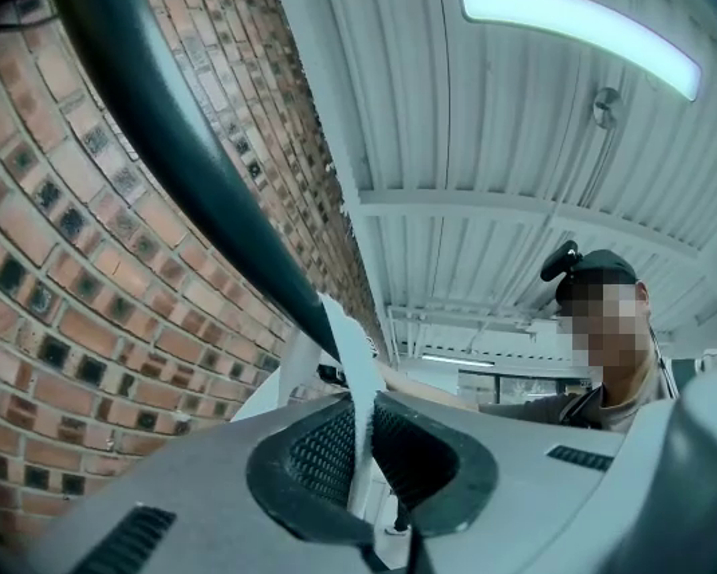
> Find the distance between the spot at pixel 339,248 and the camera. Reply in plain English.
About 1.122 m from the camera.
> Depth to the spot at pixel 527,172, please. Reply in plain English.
About 1.021 m from the camera.
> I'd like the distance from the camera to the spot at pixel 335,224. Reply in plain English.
Close to 1.048 m.
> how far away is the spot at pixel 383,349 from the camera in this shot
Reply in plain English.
About 2.871 m.
